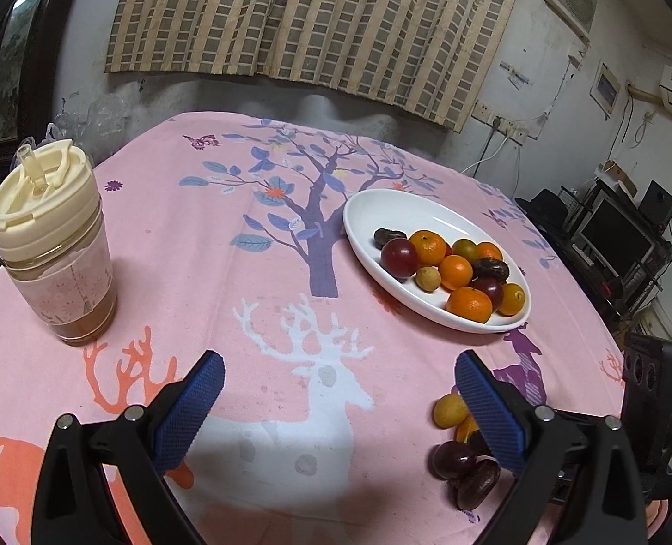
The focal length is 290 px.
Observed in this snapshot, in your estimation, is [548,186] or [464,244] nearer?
[464,244]

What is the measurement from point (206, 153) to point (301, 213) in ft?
0.664

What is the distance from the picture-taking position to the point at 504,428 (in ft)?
0.208

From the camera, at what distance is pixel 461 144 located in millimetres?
1069

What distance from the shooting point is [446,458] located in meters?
0.146

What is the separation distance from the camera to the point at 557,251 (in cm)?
96.4

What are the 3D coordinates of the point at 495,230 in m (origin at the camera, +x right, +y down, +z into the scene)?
(0.319, -0.084, 0.501)

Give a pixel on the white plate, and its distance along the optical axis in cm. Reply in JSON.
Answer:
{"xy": [389, 212], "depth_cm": 37.9}

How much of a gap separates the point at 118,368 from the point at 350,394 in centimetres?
16.2

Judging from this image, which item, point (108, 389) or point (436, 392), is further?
point (436, 392)

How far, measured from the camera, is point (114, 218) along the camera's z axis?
0.227m

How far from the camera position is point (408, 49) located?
0.779m

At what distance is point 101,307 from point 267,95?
100.7 centimetres

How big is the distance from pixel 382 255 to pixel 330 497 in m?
0.213

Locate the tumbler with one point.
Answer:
(54,253)

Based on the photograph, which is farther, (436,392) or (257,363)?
(436,392)

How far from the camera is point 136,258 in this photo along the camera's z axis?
0.677ft

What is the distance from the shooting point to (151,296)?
0.187m

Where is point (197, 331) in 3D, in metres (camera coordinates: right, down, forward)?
(-0.098, 0.042, 0.182)
